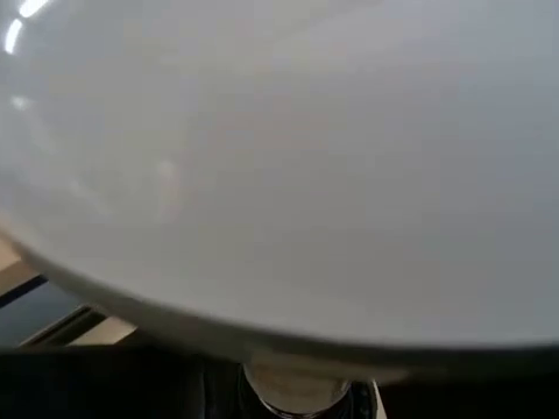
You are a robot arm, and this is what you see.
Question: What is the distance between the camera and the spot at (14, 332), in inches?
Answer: 15.2

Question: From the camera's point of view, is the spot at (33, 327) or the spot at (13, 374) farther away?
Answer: spot at (33, 327)

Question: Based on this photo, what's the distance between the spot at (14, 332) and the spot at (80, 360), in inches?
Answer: 18.0

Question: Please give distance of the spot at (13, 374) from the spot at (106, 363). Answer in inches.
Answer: 0.4

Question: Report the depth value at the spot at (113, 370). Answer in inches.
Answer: 1.4

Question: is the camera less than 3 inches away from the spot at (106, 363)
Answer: yes

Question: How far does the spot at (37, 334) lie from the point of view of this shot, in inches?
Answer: 15.5

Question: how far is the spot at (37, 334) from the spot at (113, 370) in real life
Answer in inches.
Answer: 17.8

